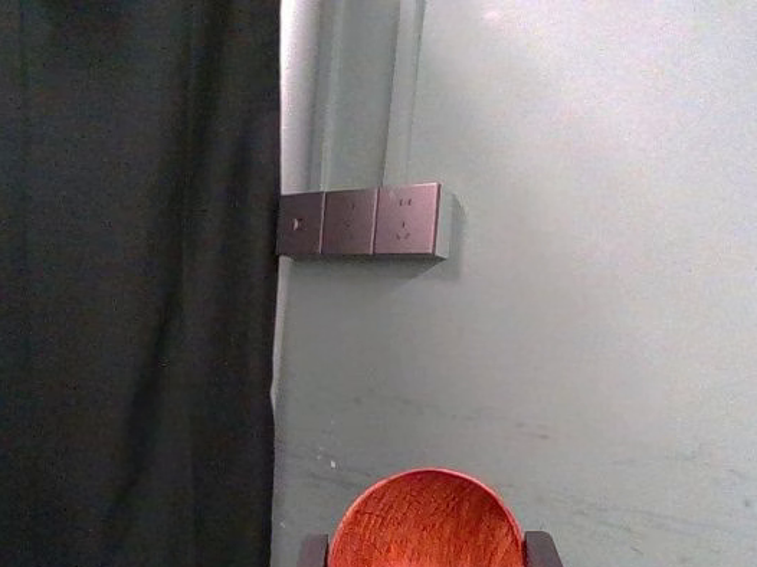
Planning a pinch grasp on one of the wall sockets: how wide is it? Report lengths in millimetres. Answer in JSON.
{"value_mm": 84}
